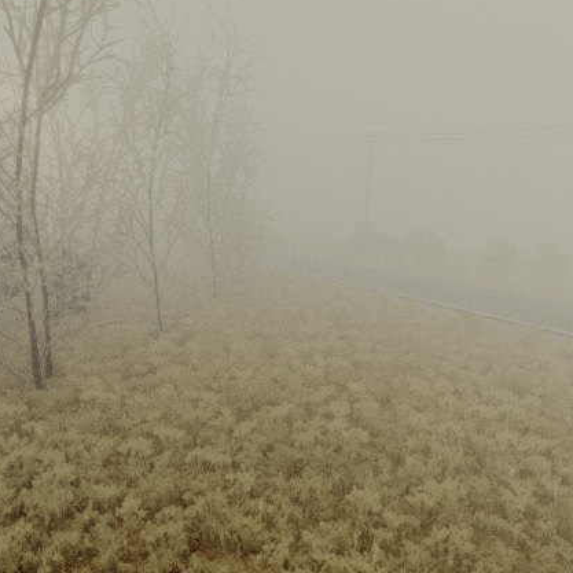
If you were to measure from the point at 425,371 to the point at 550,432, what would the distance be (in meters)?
3.83

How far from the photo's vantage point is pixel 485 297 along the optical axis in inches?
908

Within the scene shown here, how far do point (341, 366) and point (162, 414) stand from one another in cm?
477

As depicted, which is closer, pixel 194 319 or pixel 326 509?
pixel 326 509

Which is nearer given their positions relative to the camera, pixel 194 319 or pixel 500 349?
pixel 500 349

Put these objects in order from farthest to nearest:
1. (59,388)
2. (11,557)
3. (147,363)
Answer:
(147,363) → (59,388) → (11,557)

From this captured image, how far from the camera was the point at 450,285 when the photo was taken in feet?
88.4

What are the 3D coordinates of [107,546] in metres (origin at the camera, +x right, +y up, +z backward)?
(-2.43, -3.59, -6.06)

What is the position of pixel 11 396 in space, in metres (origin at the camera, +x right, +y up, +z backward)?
(-6.30, -2.59, -10.59)

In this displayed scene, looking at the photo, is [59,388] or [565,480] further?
[59,388]

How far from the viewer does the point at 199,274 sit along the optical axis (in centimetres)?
3029

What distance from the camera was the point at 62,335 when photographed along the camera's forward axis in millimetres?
15931

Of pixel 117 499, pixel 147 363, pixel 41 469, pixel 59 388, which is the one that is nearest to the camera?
pixel 117 499

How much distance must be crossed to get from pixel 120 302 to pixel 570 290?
26211 mm

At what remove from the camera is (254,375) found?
12388 mm

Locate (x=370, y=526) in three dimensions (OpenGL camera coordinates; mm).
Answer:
(1253, -3584, -6248)

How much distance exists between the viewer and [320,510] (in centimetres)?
669

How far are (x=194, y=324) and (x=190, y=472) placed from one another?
31.4 feet

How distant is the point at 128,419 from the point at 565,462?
8.91 m

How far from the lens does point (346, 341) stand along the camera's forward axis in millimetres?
15771

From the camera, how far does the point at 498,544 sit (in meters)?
5.69

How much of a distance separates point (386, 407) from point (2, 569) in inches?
317

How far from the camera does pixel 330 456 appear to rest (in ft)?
26.2
